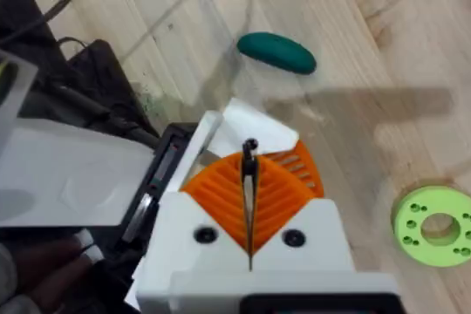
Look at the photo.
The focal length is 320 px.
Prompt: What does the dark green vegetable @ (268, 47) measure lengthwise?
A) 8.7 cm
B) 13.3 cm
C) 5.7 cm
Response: A

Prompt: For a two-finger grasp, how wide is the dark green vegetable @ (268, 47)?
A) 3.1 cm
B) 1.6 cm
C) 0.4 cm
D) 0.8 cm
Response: A

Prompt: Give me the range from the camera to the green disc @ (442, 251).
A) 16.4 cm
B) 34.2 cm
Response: B

